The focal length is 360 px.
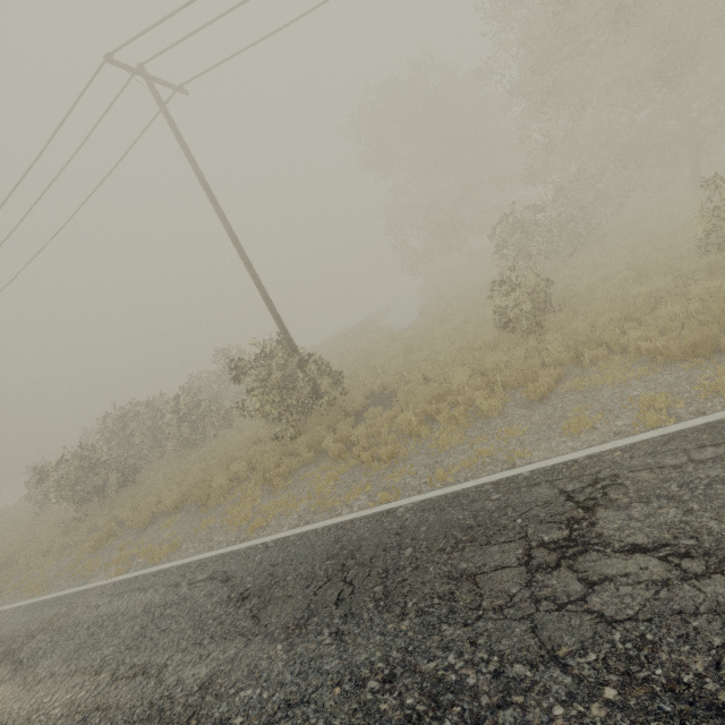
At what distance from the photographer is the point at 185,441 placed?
16984 mm

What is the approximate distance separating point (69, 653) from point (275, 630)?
5.10 meters

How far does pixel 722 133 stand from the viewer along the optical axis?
18.0 metres

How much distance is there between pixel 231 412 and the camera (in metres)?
19.9

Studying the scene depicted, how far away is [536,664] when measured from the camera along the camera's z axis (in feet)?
10.9

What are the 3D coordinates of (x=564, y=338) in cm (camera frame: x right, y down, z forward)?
(488, -59, 875)

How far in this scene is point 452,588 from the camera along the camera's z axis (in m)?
4.42

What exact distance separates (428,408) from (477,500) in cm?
345

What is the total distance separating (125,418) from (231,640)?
16179 millimetres

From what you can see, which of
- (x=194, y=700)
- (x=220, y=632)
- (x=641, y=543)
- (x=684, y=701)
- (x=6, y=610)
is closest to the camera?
(x=684, y=701)

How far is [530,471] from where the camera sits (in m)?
5.70

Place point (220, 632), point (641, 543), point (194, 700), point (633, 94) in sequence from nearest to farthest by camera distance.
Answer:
1. point (641, 543)
2. point (194, 700)
3. point (220, 632)
4. point (633, 94)

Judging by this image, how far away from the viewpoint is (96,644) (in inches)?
268

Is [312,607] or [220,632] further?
[220,632]

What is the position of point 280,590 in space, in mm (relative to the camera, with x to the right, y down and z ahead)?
(-1319, 3665, 5820)

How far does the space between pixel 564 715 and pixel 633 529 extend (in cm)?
205

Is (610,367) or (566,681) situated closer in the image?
(566,681)

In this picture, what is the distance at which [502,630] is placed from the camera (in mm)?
3721

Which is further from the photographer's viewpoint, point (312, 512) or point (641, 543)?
point (312, 512)

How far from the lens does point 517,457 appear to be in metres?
6.31

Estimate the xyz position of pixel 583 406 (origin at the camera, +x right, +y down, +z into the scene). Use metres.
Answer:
(4.17, 0.82, 6.83)

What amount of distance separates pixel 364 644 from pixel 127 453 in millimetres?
18579

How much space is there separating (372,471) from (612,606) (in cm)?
522
